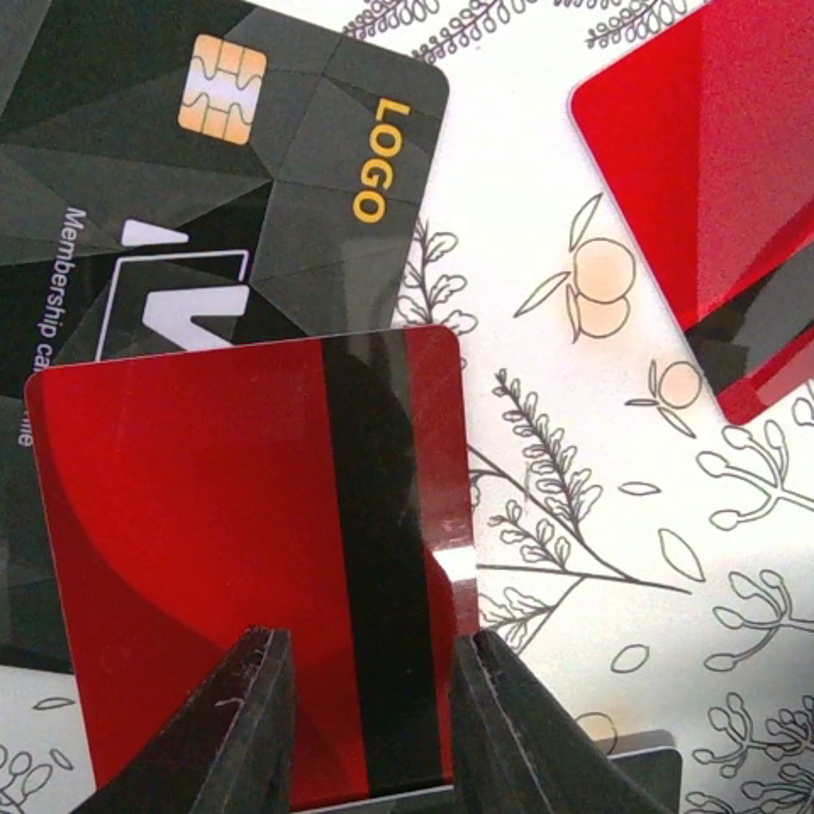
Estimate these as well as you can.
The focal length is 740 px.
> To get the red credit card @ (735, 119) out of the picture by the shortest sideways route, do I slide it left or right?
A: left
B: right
B
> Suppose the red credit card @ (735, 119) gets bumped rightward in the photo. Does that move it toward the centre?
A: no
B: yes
A
